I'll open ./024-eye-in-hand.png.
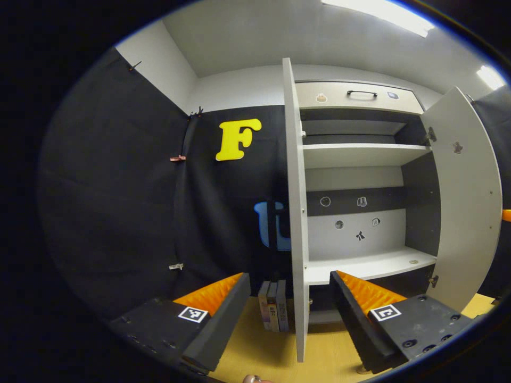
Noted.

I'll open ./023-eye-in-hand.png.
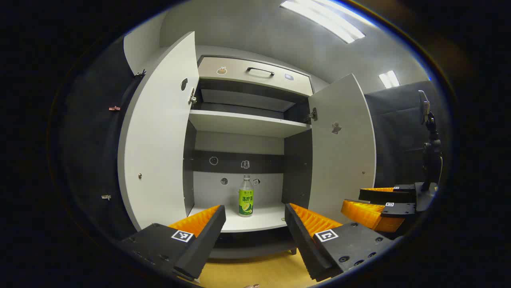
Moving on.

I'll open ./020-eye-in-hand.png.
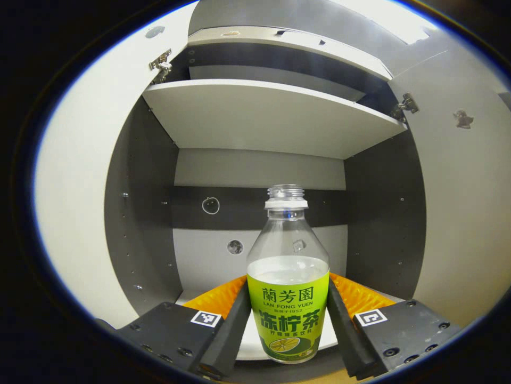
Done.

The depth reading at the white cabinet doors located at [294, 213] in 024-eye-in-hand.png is 202 millimeters.
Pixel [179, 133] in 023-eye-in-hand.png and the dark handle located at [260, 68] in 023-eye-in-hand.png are 443 millimeters apart.
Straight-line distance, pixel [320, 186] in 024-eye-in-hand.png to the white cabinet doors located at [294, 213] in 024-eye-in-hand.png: 549 millimeters.
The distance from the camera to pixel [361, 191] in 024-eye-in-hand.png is 632 millimeters.
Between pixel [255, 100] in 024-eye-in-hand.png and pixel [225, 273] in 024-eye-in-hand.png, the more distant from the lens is pixel [255, 100] in 024-eye-in-hand.png.
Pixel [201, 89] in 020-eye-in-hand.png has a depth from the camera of 200 millimeters.
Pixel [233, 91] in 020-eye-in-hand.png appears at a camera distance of 213 millimeters.
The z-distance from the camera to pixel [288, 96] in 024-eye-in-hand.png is 233 millimeters.
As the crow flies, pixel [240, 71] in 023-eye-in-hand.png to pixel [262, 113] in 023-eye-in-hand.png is 328 millimeters.
